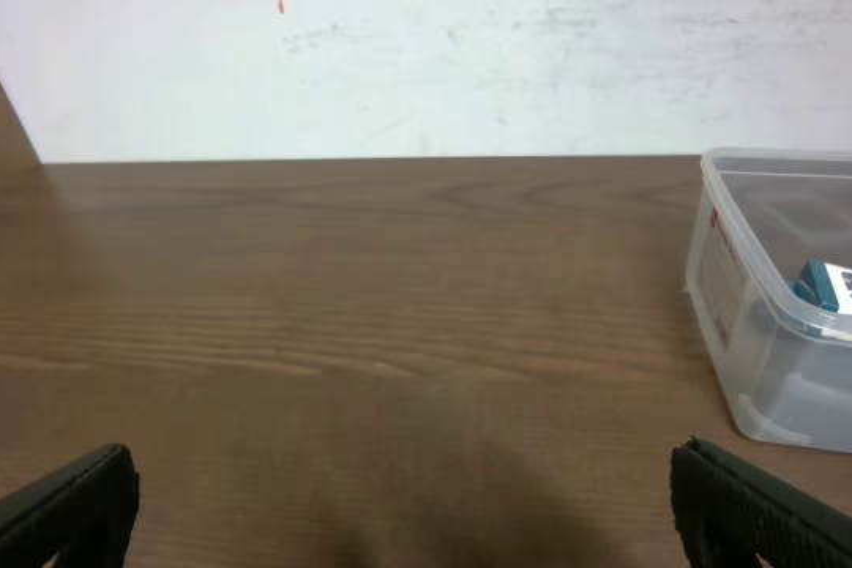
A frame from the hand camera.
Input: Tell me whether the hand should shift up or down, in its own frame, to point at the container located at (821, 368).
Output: Down.
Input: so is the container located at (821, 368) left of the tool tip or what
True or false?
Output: False.
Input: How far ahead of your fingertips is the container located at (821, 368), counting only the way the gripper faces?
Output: Approximately 12.7cm.
